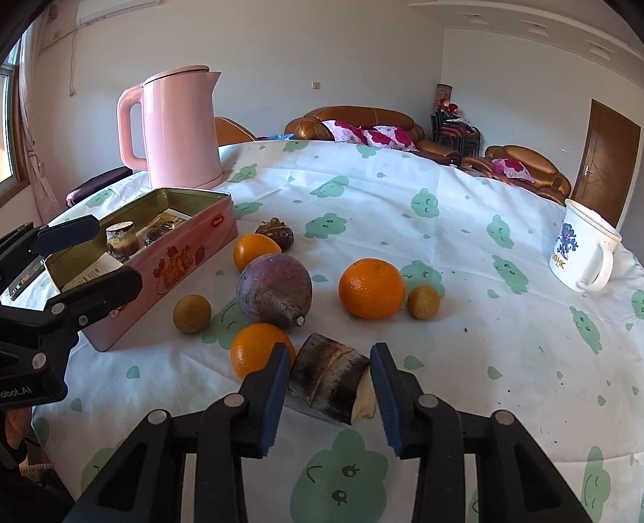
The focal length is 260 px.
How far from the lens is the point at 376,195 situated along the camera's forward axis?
1.235 ft

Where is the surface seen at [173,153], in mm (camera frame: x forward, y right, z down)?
(357, -241, -181)

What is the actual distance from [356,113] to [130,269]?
312.9cm

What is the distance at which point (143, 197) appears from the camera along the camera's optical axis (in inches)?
11.28

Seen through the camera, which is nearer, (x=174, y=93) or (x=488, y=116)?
(x=174, y=93)

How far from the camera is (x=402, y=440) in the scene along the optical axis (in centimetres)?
5.9

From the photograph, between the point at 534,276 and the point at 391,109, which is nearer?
the point at 534,276

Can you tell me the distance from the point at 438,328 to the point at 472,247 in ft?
0.51

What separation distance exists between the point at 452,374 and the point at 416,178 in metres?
0.32

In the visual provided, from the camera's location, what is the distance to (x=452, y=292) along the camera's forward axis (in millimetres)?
209

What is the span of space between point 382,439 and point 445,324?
10.2cm

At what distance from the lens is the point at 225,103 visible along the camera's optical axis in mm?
2065

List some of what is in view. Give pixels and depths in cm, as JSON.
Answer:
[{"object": "clouded tablecloth", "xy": [475, 227], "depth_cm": 32.7}, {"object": "pink tin", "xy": [162, 261], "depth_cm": 19.2}]

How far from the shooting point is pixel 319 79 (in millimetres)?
2449

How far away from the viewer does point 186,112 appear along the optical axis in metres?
0.33

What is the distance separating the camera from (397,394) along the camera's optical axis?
0.252 ft

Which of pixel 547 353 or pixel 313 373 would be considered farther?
pixel 547 353

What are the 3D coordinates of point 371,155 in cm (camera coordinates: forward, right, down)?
(41.3, 8.2, -18.0)
